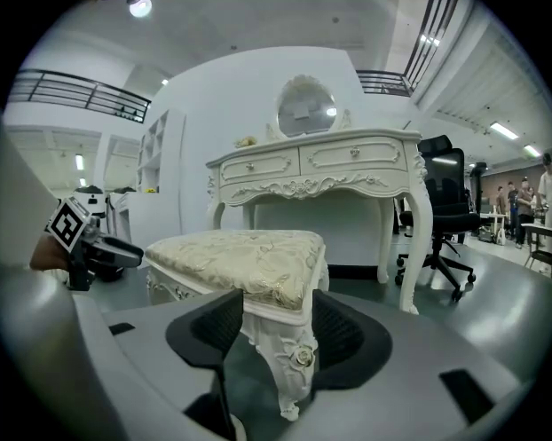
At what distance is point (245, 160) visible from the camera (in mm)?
563

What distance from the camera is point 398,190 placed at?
357 mm

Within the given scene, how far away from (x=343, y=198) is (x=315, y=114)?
27.18 inches

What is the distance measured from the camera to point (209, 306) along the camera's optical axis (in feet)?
0.205

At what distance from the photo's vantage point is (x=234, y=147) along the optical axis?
1057 mm

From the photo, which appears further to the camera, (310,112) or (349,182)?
(310,112)

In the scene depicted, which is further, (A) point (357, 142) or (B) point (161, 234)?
(B) point (161, 234)

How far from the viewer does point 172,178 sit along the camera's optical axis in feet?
4.580

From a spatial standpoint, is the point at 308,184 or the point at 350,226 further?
the point at 350,226

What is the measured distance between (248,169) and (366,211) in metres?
0.762

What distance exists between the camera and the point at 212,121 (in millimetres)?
1202

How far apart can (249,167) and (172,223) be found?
1507 mm

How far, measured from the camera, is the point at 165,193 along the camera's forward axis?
1.336m

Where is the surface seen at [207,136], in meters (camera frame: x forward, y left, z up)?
(1.241, 0.748, 0.921)

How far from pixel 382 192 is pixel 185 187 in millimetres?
1832

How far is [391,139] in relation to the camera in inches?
13.68

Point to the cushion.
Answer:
(239, 253)

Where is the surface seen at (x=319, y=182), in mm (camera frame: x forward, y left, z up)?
(470, -161, 140)
